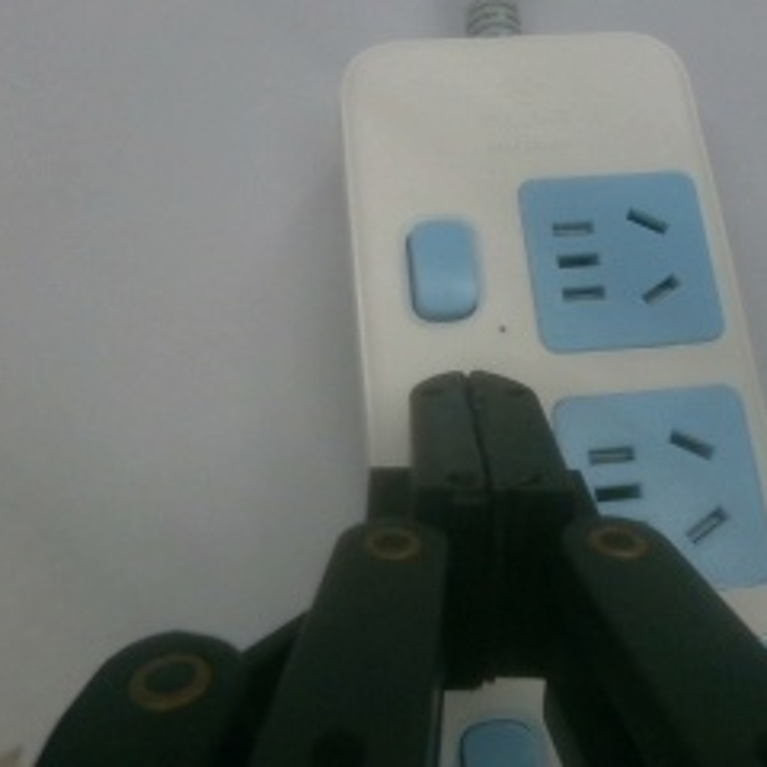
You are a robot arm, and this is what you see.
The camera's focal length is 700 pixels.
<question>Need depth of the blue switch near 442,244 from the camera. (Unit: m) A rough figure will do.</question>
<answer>0.13</answer>
